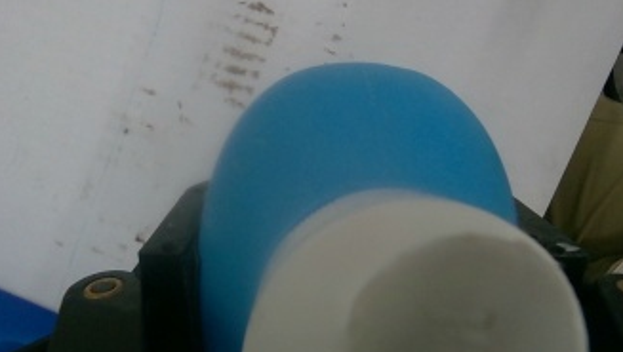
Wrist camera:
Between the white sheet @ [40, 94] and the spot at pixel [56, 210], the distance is 81 mm.
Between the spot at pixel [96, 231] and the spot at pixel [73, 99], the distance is 93 mm.
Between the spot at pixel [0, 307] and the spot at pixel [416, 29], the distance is 337 mm.
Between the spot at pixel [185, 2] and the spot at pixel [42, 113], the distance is 125 mm.
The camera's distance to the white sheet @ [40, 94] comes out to 280 mm.
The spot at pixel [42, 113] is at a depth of 281 mm.
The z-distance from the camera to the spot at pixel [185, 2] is 278 mm.
